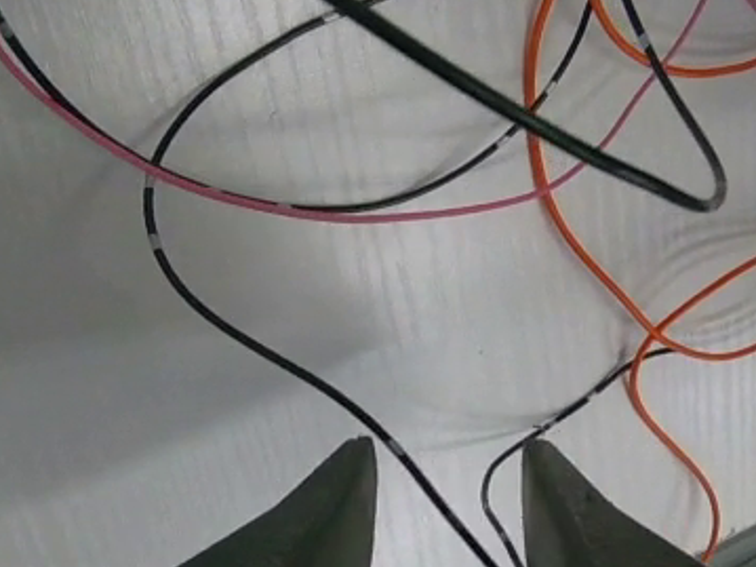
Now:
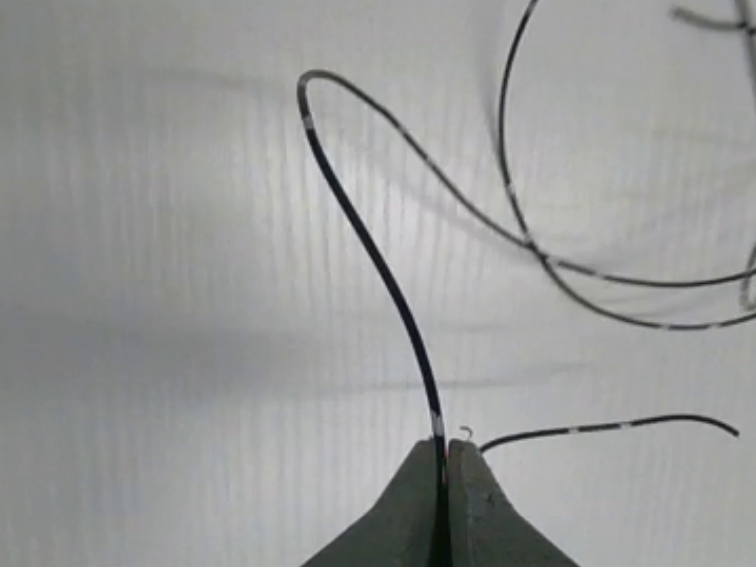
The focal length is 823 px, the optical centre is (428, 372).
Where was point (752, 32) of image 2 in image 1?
out of view
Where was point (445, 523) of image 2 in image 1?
on the gripper
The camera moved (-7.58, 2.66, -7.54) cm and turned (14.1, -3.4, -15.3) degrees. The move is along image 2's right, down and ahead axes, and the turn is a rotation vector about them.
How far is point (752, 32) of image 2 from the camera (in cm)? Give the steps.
In image 1: out of view, so can't triangulate
Depth ≈ 22.6 cm
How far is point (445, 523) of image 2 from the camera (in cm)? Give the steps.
In image 1: it moves with the camera, so can't triangulate
Depth ≈ 10.0 cm
